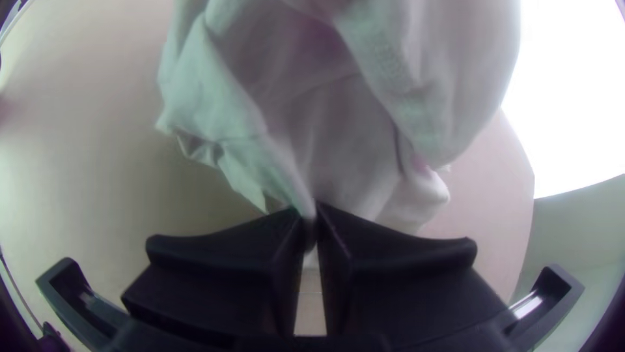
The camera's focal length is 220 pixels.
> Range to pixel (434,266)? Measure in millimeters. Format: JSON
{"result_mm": 36}
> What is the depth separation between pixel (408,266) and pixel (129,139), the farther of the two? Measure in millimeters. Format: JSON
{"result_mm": 92}
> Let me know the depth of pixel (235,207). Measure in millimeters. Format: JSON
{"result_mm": 145}
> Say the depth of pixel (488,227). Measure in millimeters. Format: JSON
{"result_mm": 237}
